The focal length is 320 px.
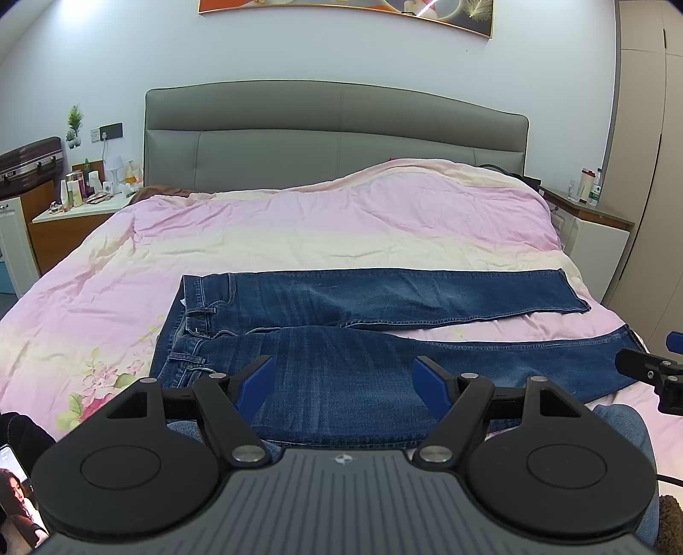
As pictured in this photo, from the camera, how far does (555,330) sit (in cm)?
60.1

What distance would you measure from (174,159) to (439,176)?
1174 millimetres

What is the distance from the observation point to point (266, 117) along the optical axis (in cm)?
122.5

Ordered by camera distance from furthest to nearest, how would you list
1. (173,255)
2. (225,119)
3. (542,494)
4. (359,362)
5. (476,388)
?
(225,119) > (173,255) > (359,362) > (476,388) > (542,494)

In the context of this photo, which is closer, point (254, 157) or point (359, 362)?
point (359, 362)

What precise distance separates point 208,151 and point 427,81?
1.09m

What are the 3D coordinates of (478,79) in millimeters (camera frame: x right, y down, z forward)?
(691, -1057, 1279)

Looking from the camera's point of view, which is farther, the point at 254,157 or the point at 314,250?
the point at 254,157

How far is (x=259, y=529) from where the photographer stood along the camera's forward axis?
0.04 meters

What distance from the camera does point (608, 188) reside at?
4.893 feet

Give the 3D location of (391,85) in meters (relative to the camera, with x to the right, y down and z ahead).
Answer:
(0.227, -0.961, 1.300)

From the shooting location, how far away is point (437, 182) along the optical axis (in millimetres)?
1138

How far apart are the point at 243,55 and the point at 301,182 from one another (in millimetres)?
749

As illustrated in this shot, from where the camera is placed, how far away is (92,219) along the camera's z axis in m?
1.10

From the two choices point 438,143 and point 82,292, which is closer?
point 82,292

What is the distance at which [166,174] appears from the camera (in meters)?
1.25

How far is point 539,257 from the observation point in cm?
90.3

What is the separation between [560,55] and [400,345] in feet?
6.51

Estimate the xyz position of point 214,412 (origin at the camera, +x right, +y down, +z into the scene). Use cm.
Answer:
(-3.5, 3.5, 7.5)

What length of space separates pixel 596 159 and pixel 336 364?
215.4 centimetres

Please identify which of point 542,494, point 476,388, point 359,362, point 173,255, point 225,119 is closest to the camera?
point 542,494

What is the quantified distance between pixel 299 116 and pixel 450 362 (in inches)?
47.07

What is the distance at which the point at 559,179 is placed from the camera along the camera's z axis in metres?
1.53
